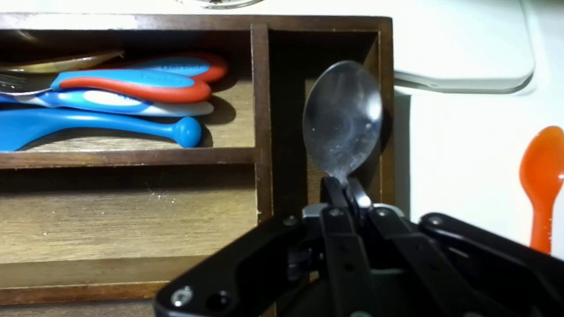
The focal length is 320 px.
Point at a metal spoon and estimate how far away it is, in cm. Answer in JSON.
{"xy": [343, 116], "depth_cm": 17.1}
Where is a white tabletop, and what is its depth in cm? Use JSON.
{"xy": [463, 154], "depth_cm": 23.6}
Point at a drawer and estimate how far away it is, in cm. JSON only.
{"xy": [386, 48], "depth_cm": 17.7}
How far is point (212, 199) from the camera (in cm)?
21.6
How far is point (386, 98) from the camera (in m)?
0.178
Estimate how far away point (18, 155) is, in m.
0.166
